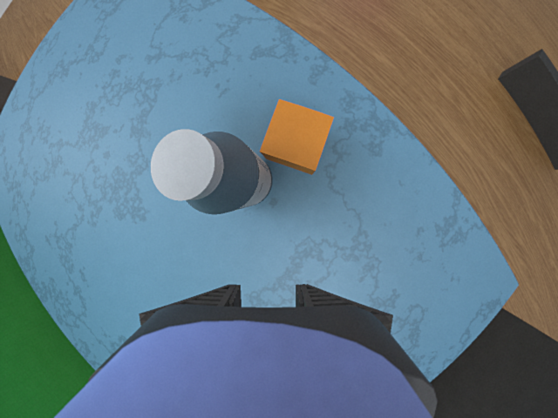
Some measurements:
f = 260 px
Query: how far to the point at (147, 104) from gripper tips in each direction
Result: 14.1 cm left; 15.9 cm up; 12.8 cm forward
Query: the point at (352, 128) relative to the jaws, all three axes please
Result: 7.7 cm right; 12.0 cm up; 11.2 cm forward
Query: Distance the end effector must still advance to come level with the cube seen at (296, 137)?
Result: 7.1 cm
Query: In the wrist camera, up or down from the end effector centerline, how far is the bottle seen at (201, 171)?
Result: 6.3 cm up
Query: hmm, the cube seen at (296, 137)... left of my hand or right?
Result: Right
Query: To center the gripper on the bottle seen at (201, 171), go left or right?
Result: Left
